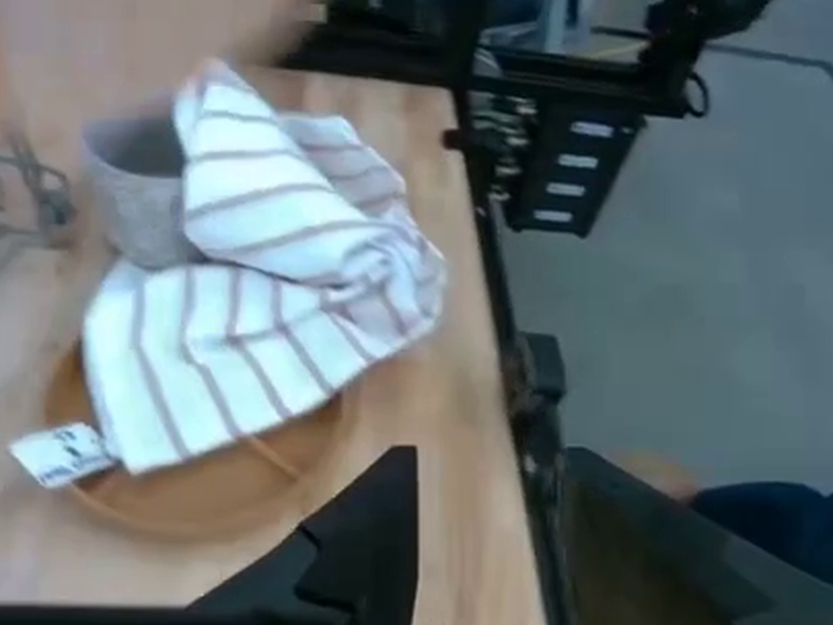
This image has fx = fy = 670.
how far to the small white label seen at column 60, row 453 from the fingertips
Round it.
34 centimeters

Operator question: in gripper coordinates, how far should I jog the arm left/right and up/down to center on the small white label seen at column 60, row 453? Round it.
21 centimeters left, 12 centimeters down

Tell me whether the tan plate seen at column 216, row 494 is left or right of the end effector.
left

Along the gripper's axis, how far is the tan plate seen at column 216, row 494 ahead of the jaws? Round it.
25 centimeters

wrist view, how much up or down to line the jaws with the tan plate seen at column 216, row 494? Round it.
15 centimeters down

